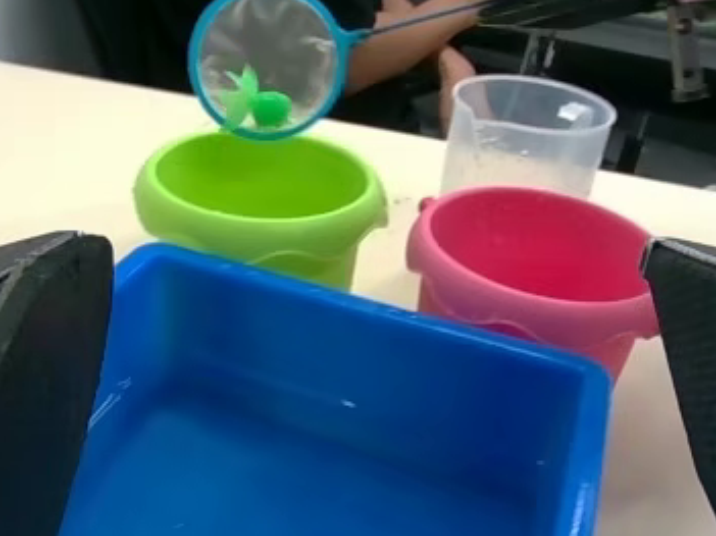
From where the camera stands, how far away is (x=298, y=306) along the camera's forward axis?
0.313 metres

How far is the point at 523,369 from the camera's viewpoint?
0.957 ft

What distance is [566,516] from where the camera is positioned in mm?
233

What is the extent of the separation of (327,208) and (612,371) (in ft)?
0.523

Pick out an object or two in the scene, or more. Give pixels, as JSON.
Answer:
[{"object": "clear cup", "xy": [527, 137]}]

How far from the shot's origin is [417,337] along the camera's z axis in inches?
11.88

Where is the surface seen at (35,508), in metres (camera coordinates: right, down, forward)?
(-0.030, 0.022, 0.071)

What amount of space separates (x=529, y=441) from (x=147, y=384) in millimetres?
158

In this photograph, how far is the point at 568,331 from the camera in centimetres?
32.5

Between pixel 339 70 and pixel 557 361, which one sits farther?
pixel 339 70

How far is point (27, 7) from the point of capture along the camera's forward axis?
2.988 ft

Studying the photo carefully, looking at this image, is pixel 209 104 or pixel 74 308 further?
pixel 209 104

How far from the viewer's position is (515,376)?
0.963 ft

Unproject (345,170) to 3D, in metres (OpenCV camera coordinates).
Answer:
(-0.007, -0.049, 0.396)

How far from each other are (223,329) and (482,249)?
0.141 m

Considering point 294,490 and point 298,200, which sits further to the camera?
point 298,200

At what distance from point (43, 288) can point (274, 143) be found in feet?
1.120

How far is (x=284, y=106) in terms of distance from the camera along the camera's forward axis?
39.7 cm
